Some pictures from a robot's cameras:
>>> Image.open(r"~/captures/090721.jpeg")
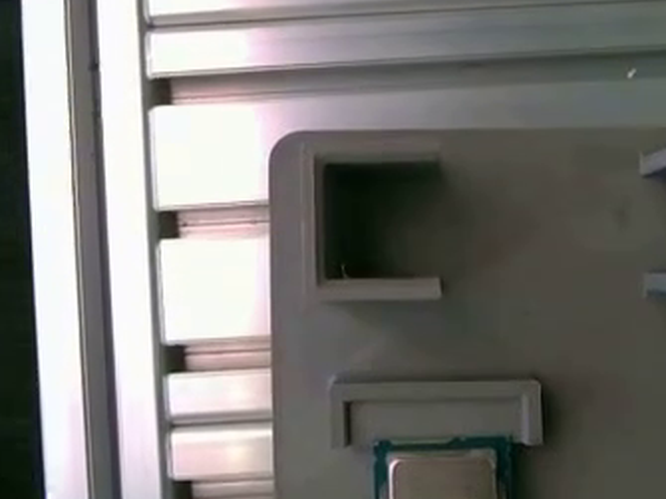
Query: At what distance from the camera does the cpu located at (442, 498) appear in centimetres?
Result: The distance between the lens and the cpu located at (442, 498) is 21cm.
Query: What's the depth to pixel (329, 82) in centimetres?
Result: Pixel (329, 82) has a depth from the camera of 24cm.
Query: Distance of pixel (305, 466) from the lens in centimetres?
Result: In this image, the depth of pixel (305, 466) is roughly 23cm.
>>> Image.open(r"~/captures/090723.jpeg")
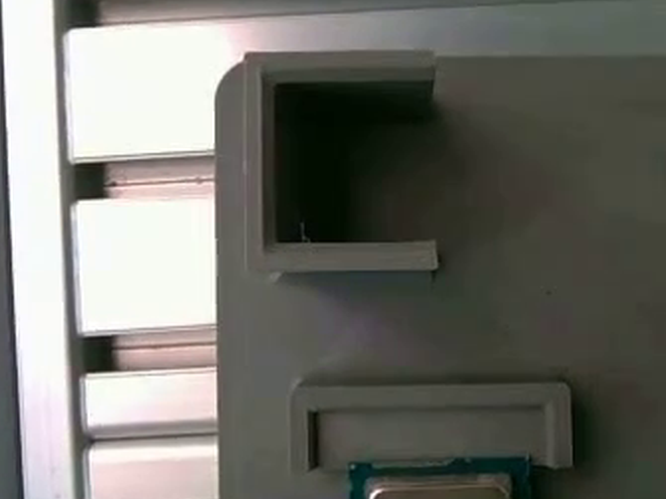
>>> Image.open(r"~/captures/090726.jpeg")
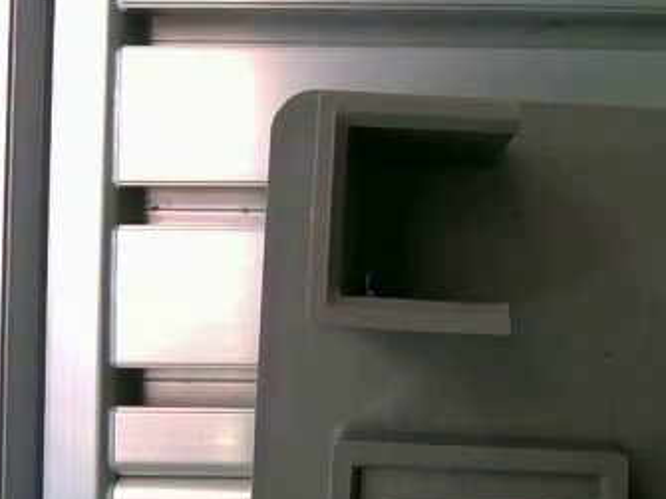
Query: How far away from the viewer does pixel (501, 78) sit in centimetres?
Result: From the look of it, pixel (501, 78) is 17cm from the camera.
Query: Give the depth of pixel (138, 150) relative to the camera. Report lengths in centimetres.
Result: Relative to the camera, pixel (138, 150) sits at a depth of 18cm.
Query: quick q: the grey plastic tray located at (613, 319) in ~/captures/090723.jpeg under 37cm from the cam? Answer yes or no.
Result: yes
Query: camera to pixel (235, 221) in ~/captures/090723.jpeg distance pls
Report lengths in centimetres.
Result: The z-distance from the camera to pixel (235, 221) in ~/captures/090723.jpeg is 18cm.
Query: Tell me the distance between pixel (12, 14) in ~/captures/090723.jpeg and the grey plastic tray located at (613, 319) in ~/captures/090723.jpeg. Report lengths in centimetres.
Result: Measured point to point, pixel (12, 14) in ~/captures/090723.jpeg and the grey plastic tray located at (613, 319) in ~/captures/090723.jpeg are 15cm apart.
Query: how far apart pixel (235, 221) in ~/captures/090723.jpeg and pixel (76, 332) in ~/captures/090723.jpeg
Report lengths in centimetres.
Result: In the real scene, pixel (235, 221) in ~/captures/090723.jpeg and pixel (76, 332) in ~/captures/090723.jpeg are separated by 5cm, point to point.
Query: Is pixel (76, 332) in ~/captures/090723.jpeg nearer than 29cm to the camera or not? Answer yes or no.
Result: yes
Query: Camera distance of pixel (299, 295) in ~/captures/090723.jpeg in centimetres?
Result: The distance between the lens and pixel (299, 295) in ~/captures/090723.jpeg is 18cm.
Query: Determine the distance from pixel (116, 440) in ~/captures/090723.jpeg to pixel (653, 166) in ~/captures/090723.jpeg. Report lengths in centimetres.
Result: The actual distance between pixel (116, 440) in ~/captures/090723.jpeg and pixel (653, 166) in ~/captures/090723.jpeg is close to 14cm.
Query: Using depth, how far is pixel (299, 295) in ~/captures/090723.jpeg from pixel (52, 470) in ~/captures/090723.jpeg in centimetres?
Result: In the real scene, pixel (299, 295) in ~/captures/090723.jpeg and pixel (52, 470) in ~/captures/090723.jpeg are separated by 7cm, point to point.
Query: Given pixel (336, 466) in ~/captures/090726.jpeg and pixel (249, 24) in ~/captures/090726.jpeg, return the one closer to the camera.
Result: Of pixel (336, 466) in ~/captures/090726.jpeg and pixel (249, 24) in ~/captures/090726.jpeg, the lower depth value goes to pixel (336, 466) in ~/captures/090726.jpeg.
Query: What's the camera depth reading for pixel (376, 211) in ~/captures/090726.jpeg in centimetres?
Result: From where the picture was taken, pixel (376, 211) in ~/captures/090726.jpeg is about 17cm away.
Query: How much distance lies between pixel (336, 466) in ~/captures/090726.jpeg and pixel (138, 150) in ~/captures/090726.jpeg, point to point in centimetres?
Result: The straight-line distance between pixel (336, 466) in ~/captures/090726.jpeg and pixel (138, 150) in ~/captures/090726.jpeg is 8cm.
